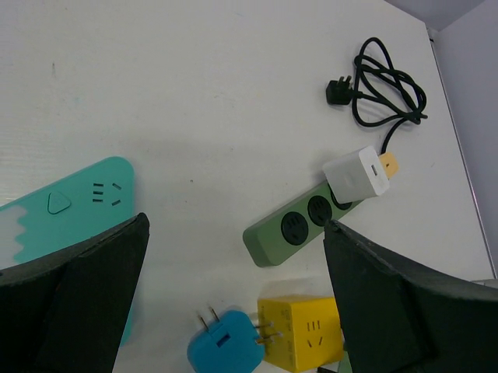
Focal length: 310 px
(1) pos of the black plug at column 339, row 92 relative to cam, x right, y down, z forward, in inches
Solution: (5.3, -5.5, 17.4)
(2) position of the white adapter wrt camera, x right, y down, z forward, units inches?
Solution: (4.7, -0.6, 13.2)
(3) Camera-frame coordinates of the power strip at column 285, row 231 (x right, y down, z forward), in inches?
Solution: (1.6, 1.8, 12.8)
